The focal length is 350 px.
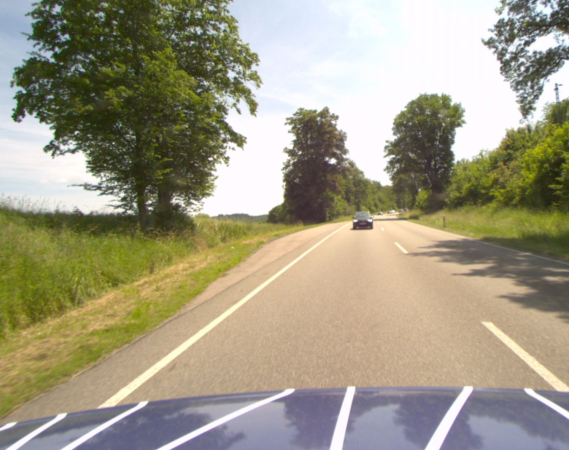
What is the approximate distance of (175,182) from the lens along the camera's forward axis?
17.0 meters

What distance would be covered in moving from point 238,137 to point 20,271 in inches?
526

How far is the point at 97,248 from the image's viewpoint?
11.5 m

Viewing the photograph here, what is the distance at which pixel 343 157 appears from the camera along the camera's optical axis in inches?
2316

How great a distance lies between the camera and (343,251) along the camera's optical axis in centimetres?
1418

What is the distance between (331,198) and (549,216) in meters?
48.2

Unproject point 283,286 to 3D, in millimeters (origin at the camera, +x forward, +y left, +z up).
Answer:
(8038, -82, -1386)

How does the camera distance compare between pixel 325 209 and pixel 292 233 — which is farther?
pixel 325 209

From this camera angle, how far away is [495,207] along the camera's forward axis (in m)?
28.1

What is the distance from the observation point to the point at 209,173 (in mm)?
21202

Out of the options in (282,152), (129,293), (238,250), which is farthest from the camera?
(282,152)

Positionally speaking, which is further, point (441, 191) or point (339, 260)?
point (441, 191)

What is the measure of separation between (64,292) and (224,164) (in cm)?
1382

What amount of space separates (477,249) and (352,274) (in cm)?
656

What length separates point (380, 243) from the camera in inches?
649

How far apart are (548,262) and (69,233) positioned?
1465cm

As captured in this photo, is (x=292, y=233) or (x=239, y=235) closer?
(x=239, y=235)

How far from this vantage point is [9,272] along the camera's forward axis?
825 centimetres

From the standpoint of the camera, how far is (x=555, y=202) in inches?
743

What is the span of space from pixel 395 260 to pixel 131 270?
7947mm

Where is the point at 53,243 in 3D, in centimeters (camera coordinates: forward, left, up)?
(1197, 664, -52)

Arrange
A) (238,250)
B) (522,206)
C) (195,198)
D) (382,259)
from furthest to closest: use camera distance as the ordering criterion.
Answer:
(522,206), (195,198), (238,250), (382,259)

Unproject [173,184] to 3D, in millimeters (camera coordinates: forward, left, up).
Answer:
(18184, 5124, 1997)
